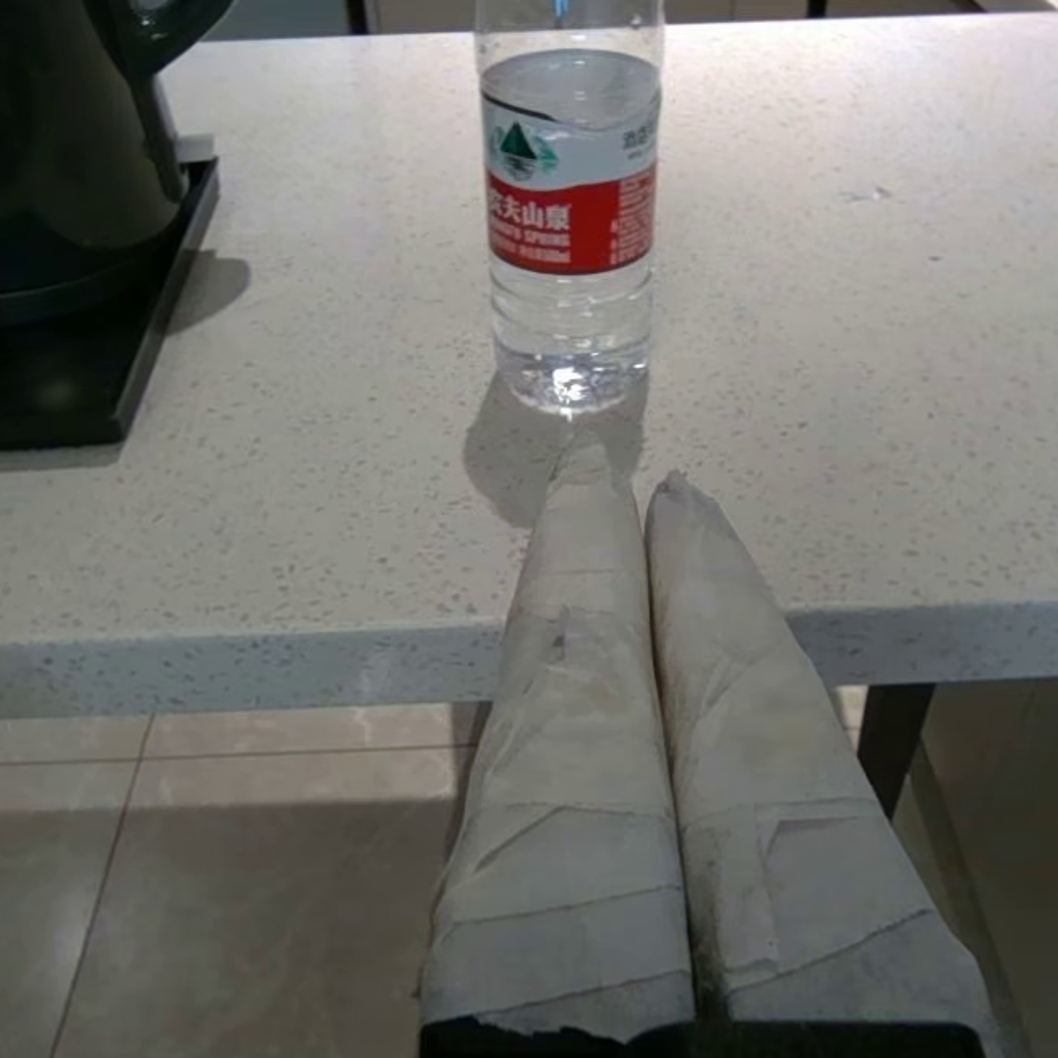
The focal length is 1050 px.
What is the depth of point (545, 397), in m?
0.385
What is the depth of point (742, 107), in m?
0.583
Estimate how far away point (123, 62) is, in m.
0.439
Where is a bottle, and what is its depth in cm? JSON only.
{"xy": [564, 47], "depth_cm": 31.3}
